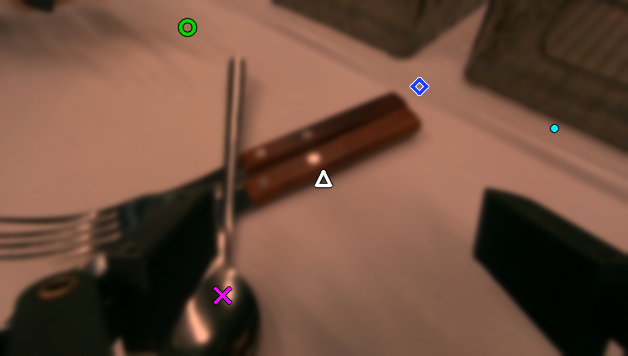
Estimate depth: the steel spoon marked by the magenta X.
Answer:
0.119 m, roughly.
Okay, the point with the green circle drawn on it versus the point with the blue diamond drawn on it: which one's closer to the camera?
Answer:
The point with the blue diamond drawn on it sits closer.
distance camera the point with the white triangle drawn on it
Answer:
0.164 m.
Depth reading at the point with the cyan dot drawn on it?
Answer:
Depth: 0.177 m.
